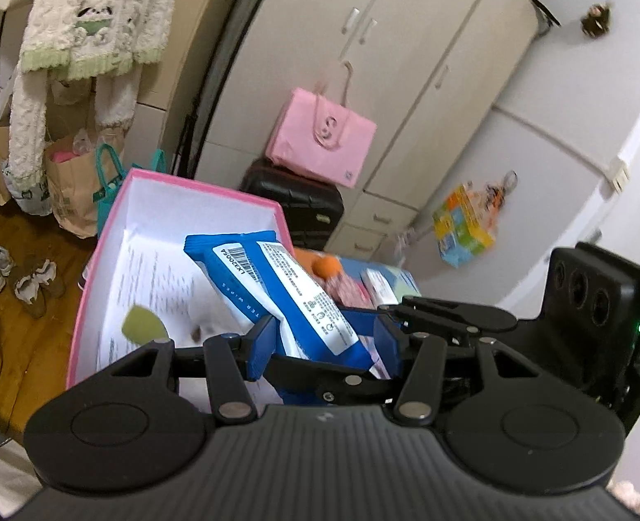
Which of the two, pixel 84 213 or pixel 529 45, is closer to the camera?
pixel 84 213

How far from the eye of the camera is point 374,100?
38.88 inches

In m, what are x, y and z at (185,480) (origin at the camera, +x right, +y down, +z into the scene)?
(-0.023, 0.038, 0.039)

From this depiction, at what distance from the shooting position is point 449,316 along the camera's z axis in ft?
0.630

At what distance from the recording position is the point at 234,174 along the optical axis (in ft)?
3.576

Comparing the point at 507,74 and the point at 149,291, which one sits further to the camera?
the point at 507,74

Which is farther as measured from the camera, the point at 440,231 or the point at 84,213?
the point at 440,231

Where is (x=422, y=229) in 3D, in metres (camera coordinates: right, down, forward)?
(0.485, -0.147, 1.400)

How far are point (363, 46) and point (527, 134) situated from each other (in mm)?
697

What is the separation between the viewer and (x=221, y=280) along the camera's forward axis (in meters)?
0.177

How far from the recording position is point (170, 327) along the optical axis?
0.310 m

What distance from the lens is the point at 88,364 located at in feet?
0.599

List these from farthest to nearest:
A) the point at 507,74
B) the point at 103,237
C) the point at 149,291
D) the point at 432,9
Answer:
the point at 507,74
the point at 432,9
the point at 149,291
the point at 103,237

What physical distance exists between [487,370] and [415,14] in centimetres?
114.2

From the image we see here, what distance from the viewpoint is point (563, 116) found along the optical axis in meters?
0.744

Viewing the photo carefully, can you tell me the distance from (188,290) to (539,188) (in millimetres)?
1071

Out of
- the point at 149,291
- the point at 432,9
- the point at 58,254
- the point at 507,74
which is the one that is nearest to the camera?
the point at 149,291

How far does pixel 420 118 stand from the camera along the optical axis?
3.493 ft

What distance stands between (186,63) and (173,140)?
359mm

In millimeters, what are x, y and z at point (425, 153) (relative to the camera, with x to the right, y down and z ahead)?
(443, -450, 1186)

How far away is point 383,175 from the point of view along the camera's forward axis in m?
1.229

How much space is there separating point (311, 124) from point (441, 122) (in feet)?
1.841

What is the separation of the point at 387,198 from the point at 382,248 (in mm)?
279
